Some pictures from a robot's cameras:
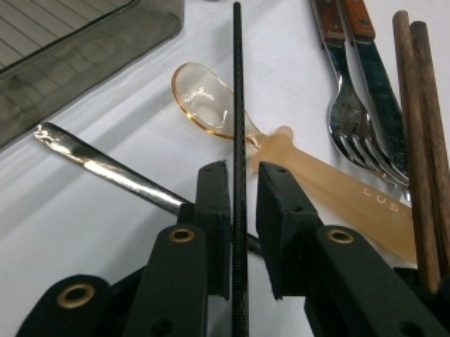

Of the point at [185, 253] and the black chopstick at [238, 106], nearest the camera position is the point at [185, 253].
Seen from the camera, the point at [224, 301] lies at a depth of 10 centimeters.
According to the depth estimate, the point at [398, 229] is 12 centimeters from the camera.
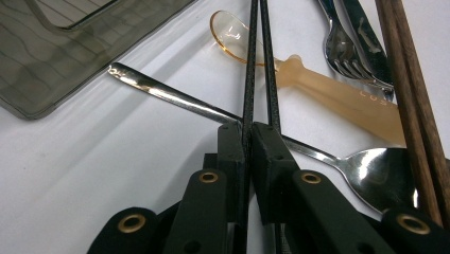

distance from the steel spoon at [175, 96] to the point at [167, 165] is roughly 4 centimeters
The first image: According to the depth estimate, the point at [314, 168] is 13 centimeters from the camera.
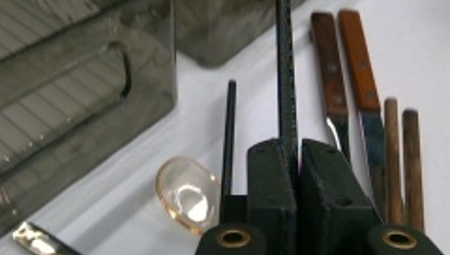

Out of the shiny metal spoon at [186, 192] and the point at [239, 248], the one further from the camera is the shiny metal spoon at [186, 192].
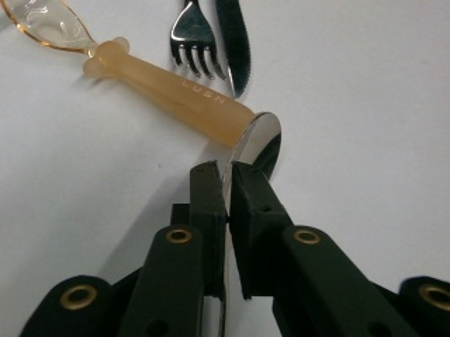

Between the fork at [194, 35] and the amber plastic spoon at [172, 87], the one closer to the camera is the amber plastic spoon.
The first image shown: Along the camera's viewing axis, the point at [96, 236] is 11 centimeters out.
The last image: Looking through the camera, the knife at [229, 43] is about 16 centimeters away.
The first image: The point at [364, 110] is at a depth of 16 centimeters.
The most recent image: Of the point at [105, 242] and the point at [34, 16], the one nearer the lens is the point at [105, 242].
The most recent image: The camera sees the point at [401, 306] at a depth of 6 centimeters.
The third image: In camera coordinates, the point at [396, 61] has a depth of 27 centimeters.
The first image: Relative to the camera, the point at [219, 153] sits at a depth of 14 centimeters.
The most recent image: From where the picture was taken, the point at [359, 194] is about 14 centimeters away.
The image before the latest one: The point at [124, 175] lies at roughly 20 centimeters from the camera.
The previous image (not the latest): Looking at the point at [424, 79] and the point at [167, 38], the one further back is the point at [424, 79].
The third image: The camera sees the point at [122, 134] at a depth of 20 centimeters.
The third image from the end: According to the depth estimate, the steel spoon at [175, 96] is 13 centimeters from the camera.
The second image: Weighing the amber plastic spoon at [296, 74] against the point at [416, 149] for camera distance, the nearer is the point at [416, 149].
